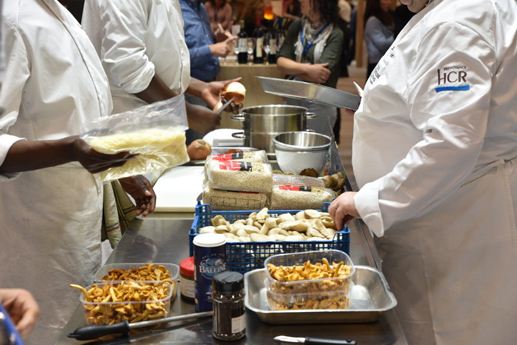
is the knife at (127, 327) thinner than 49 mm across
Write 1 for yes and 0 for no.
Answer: 1
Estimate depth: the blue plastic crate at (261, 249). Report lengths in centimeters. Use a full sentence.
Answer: In camera coordinates, the blue plastic crate at (261, 249) has a depth of 156.9 cm.
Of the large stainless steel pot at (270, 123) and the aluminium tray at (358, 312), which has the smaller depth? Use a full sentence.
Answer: In the depth comparison of the large stainless steel pot at (270, 123) and the aluminium tray at (358, 312), the closer one is the aluminium tray.
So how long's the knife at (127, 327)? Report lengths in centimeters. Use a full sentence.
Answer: Based on the photo, the length of the knife at (127, 327) is estimated at 28.3 cm.
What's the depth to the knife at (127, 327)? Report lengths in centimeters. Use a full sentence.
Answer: The range from the camera to the knife at (127, 327) is 137.3 cm.
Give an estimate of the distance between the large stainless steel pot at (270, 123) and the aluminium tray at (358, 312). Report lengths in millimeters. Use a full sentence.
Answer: The vector from the large stainless steel pot at (270, 123) to the aluminium tray at (358, 312) has a length of 1175 mm.
